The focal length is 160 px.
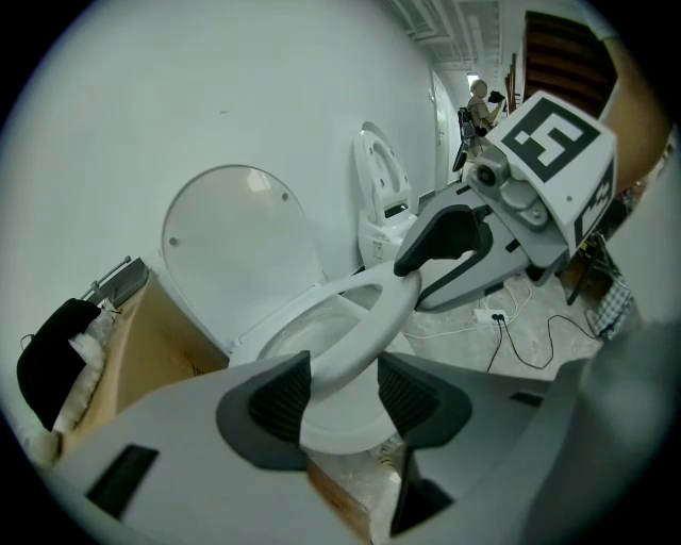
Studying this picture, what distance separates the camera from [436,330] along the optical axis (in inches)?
29.39

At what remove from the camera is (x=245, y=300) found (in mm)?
368

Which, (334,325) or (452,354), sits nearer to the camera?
(334,325)

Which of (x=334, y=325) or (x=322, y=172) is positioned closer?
(x=334, y=325)

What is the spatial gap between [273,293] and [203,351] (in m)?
0.307

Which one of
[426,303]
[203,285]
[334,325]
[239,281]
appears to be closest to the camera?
[426,303]

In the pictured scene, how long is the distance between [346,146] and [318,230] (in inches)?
19.43

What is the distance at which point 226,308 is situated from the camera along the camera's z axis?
1.099ft

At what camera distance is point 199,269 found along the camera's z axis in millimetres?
277

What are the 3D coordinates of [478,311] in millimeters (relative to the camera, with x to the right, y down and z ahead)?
(803, 230, 747)

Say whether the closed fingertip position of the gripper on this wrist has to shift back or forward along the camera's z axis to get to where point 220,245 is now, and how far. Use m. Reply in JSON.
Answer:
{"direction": "forward", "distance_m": 0.192}

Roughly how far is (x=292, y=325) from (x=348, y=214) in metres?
0.718

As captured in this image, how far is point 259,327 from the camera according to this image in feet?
1.320

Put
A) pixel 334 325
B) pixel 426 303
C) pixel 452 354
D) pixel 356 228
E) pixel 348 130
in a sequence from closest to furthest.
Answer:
pixel 426 303, pixel 334 325, pixel 452 354, pixel 348 130, pixel 356 228

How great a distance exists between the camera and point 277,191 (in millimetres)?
362

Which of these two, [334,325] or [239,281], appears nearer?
[239,281]

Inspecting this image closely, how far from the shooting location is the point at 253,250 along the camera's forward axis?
360mm

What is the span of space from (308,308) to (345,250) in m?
0.597

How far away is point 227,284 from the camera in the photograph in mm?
328

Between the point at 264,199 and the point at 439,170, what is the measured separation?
2.960m

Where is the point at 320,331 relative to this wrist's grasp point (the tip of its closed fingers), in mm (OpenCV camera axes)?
(-73, 153, 420)

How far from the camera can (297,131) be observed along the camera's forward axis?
0.532 m

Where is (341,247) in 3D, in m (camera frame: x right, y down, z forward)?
(0.008, -0.146, 0.953)

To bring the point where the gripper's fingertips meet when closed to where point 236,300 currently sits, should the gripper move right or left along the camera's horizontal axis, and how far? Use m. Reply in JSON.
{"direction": "left", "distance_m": 0.261}

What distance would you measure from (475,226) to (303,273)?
1.426 feet

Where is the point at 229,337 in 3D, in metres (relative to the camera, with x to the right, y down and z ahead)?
(-0.285, 0.171, 0.349)

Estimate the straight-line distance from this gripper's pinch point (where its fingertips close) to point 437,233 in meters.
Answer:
0.138
